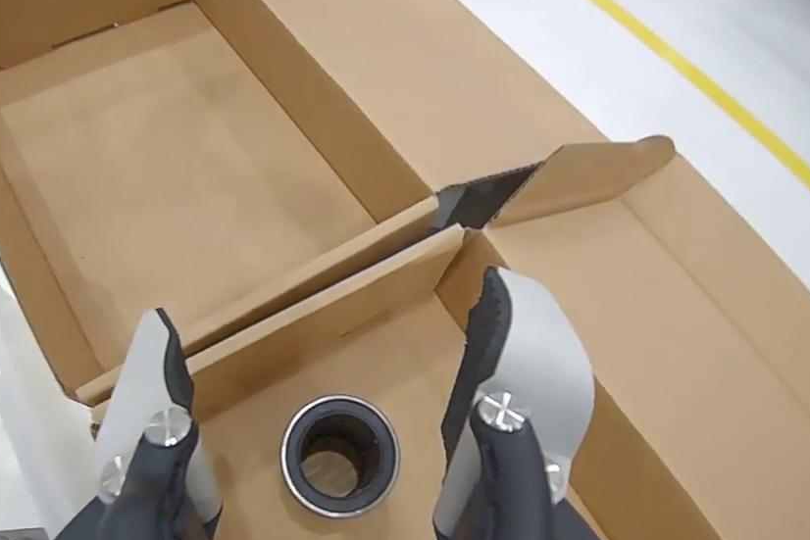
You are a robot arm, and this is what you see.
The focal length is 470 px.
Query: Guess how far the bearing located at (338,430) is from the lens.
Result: The camera is 22.9 cm from the bearing located at (338,430).
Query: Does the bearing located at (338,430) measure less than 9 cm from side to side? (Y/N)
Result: Y
